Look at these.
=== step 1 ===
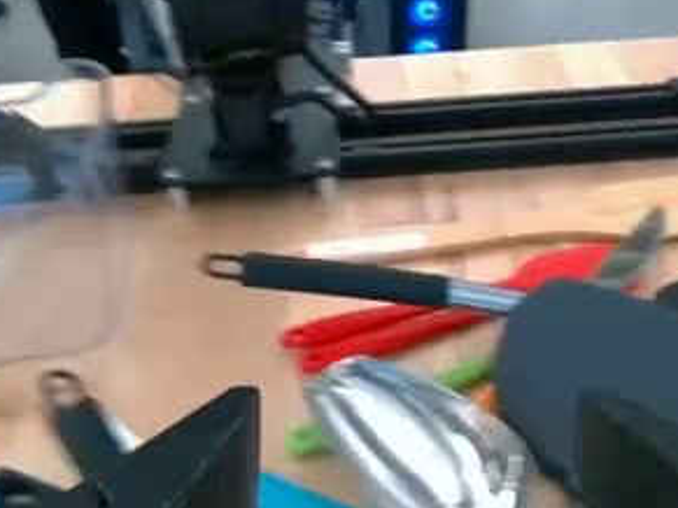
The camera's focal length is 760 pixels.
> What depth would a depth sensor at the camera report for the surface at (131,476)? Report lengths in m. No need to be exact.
0.07
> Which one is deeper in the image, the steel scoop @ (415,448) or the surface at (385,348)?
surface at (385,348)
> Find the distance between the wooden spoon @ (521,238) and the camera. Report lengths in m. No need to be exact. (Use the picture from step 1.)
0.49
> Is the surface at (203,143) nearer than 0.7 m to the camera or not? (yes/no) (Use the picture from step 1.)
yes
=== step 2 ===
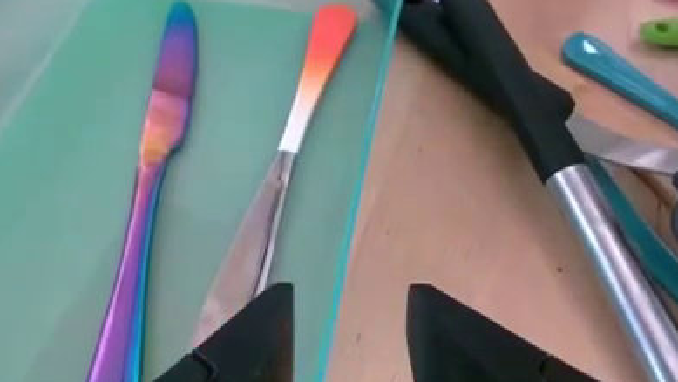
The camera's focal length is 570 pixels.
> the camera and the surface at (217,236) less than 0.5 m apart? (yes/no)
yes
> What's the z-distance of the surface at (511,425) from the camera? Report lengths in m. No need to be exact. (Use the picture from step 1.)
0.37
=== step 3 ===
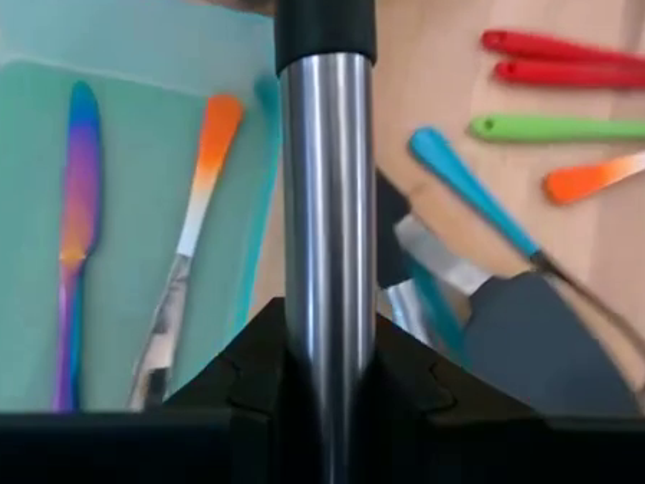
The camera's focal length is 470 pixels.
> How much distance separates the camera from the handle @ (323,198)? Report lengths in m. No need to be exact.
0.07
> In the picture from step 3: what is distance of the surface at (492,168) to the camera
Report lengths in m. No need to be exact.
0.31
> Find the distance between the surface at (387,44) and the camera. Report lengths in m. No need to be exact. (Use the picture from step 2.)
0.29
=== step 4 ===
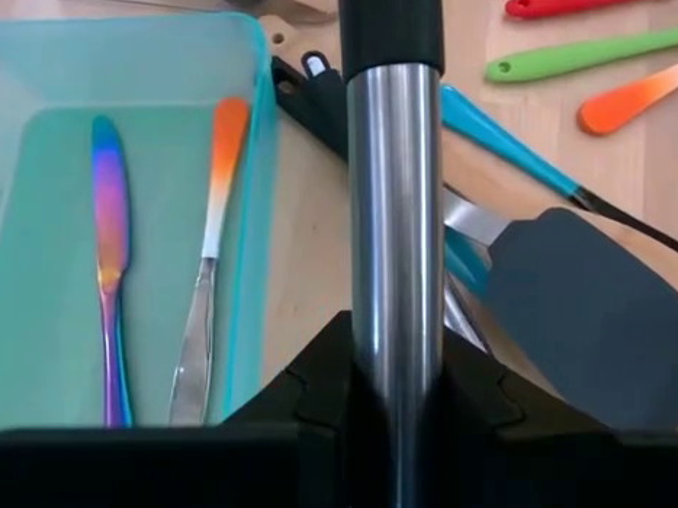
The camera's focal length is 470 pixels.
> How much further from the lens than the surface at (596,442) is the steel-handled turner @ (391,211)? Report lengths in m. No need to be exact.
0.03
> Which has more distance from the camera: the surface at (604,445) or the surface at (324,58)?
surface at (324,58)
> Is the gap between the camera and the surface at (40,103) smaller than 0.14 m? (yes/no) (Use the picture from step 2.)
no
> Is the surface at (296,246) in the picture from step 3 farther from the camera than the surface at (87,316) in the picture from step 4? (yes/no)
no
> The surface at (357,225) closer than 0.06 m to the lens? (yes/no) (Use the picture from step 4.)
no
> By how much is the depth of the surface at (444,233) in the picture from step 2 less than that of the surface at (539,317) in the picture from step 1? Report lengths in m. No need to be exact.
0.15
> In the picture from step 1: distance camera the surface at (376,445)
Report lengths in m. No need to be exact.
0.34
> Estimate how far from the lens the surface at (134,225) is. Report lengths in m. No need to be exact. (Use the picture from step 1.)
0.54
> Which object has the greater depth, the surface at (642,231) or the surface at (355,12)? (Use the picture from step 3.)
surface at (642,231)
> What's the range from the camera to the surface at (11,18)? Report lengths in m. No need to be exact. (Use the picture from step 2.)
0.30
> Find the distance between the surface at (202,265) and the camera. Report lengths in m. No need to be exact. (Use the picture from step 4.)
0.27
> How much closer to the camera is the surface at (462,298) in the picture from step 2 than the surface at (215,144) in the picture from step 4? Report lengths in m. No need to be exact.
0.06
